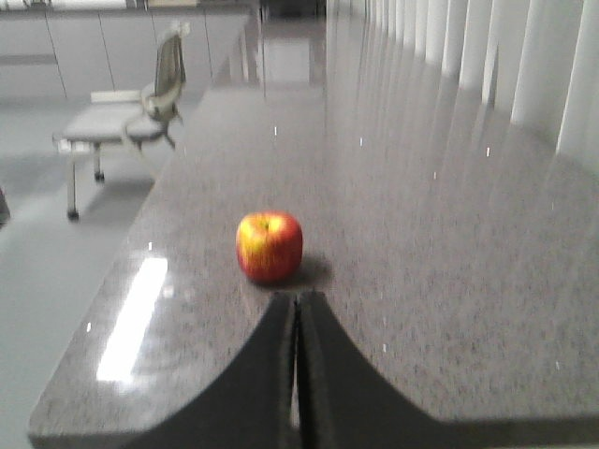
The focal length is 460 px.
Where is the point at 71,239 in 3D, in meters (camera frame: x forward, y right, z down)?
(2.100, -1.021, 0.144)

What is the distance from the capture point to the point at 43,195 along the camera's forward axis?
2.527 meters

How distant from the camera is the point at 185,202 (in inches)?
26.26

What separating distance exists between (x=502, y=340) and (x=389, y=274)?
0.129m

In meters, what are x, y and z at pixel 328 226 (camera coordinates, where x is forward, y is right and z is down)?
(0.597, 0.038, 0.024)

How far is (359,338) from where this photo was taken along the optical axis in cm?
42.3

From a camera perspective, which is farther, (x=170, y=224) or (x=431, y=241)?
(x=170, y=224)

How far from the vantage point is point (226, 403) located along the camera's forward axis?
2.89 inches

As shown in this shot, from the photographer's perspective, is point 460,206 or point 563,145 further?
point 563,145

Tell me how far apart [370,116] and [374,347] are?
0.658 m

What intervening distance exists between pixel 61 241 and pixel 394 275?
6.485 feet

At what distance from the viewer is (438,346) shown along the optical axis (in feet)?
1.352

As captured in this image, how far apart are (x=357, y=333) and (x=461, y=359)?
92mm

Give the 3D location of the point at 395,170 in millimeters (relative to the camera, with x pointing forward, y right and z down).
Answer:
(743, 155, -60)

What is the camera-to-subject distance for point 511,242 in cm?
55.2

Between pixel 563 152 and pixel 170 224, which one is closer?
pixel 170 224

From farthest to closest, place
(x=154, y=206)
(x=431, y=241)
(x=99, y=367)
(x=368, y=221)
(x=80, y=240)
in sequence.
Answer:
1. (x=80, y=240)
2. (x=154, y=206)
3. (x=368, y=221)
4. (x=431, y=241)
5. (x=99, y=367)

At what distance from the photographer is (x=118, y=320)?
452 millimetres

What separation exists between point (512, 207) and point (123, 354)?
50.7 centimetres

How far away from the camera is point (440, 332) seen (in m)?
0.427

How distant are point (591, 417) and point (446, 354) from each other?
11.1 cm

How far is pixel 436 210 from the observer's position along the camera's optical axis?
624mm

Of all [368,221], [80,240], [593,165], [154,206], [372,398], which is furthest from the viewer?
[80,240]
